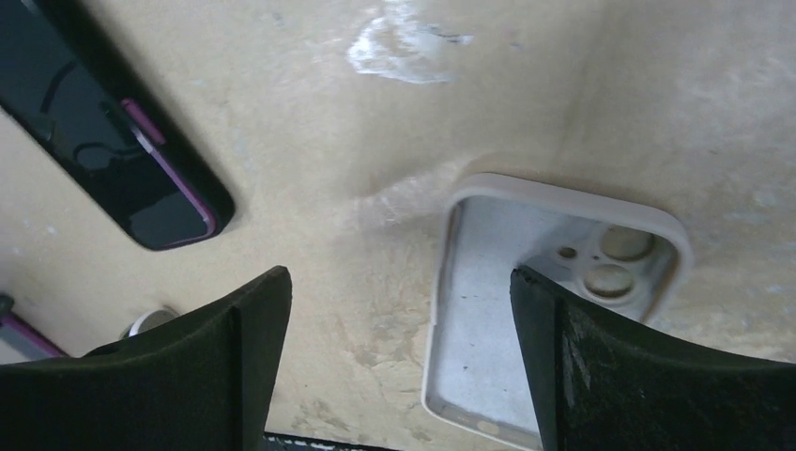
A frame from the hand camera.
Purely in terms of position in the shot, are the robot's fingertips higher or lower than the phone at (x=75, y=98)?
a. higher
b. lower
b

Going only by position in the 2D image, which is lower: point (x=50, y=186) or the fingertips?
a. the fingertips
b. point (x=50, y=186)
a

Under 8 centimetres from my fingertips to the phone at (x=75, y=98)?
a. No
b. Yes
a

